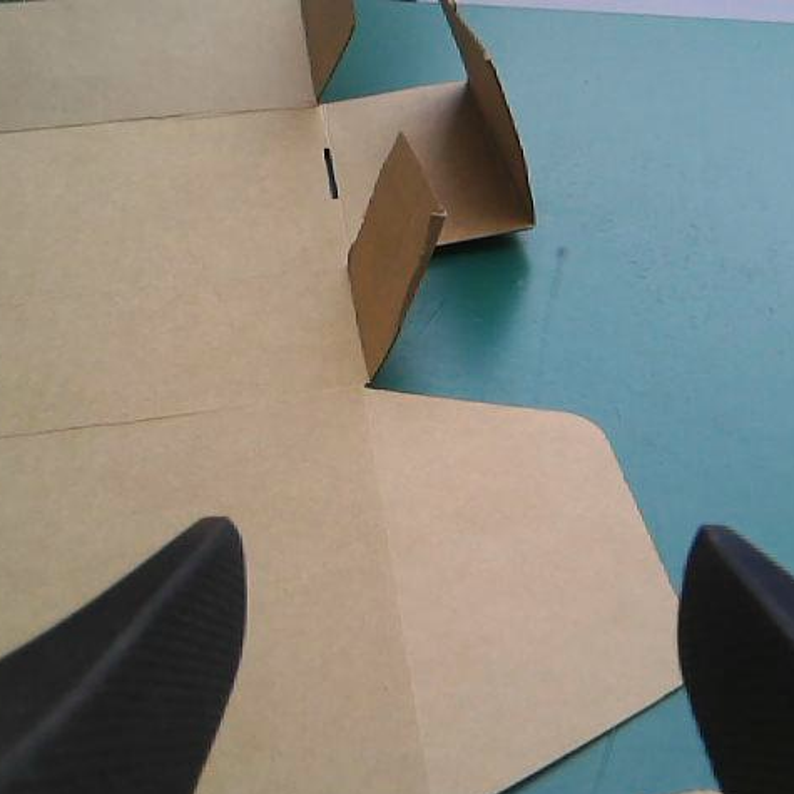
Query: Along the line the hand is pointing, how far ahead of the fingertips does the box at <139, 253> lie in mm? Just the number.
Result: 324
Query: Please say whether the box at <139, 253> lies to the right of the robot's hand.
Result: no
